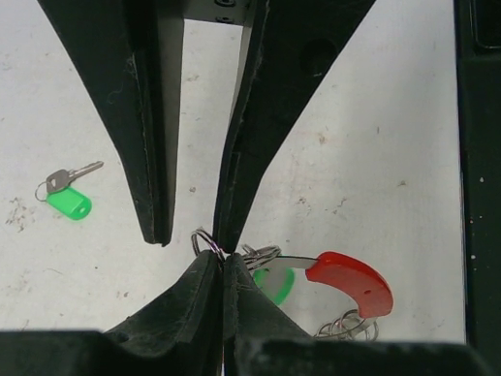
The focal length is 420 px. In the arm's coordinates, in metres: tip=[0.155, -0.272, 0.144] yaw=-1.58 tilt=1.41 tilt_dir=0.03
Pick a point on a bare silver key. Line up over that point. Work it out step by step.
Bare silver key: pixel (60, 178)
Spot straight below the gripper: (275, 343)
Gap right in the image ≈ -0.185 m
Gap up in the image ≈ 0.147 m
Image right, in the arm's axes = (cos(yaw), sin(yaw)) = (cos(-1.58), sin(-1.58)) = (-0.009, -1.000)
Image up, in the arm's axes = (-sin(yaw), cos(yaw)) = (1.000, -0.009)
Move = gap right × image right + gap up × image up = -0.185 × (-0.009, -1.000) + 0.147 × (1.000, -0.009) = (0.149, 0.184) m
Target = tip + move = (0.155, -0.272) + (0.149, 0.184) = (0.304, -0.088) m
Distance to move = √(0.149² + 0.184²) = 0.237 m
Lined up to begin with (within 0.02 m)? 0.237 ≥ 0.02, so no
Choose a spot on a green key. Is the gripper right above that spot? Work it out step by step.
Green key: pixel (69, 202)
Spot straight below the gripper: (275, 343)
Gap right in the image ≈ -0.170 m
Gap up in the image ≈ 0.121 m
Image right, in the arm's axes = (cos(yaw), sin(yaw)) = (cos(-1.58), sin(-1.58)) = (-0.009, -1.000)
Image up, in the arm's axes = (-sin(yaw), cos(yaw)) = (1.000, -0.009)
Move = gap right × image right + gap up × image up = -0.170 × (-0.009, -1.000) + 0.121 × (1.000, -0.009) = (0.123, 0.169) m
Target = tip + move = (0.155, -0.272) + (0.123, 0.169) = (0.278, -0.103) m
Distance to move = √(0.123² + 0.169²) = 0.209 m
Lined up (within 0.02 m)? 0.209 ≥ 0.02, so no
